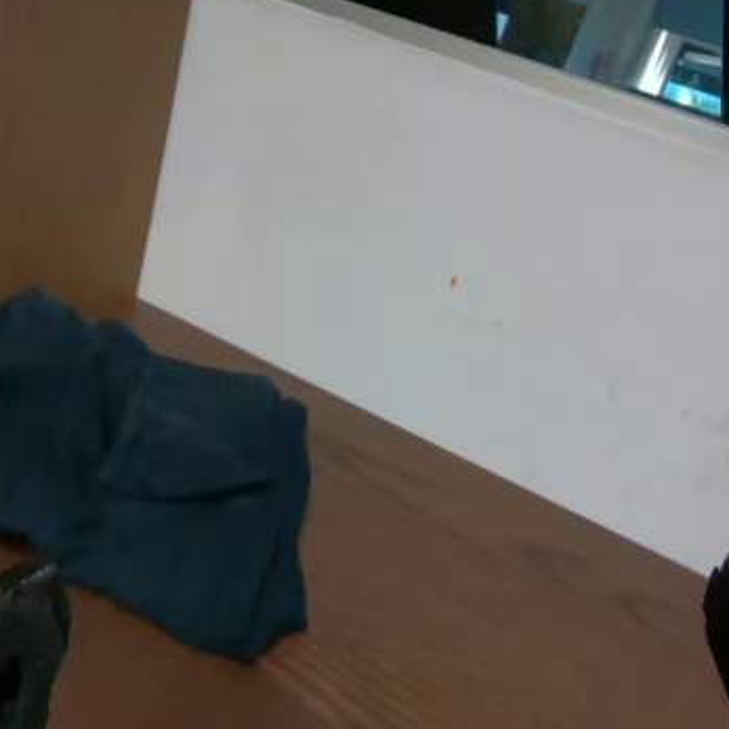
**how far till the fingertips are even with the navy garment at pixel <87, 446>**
About 0.321 m.

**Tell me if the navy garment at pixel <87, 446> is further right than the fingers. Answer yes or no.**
no

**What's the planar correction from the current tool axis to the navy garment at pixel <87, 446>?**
Left by 0.209 m, down by 0.192 m.

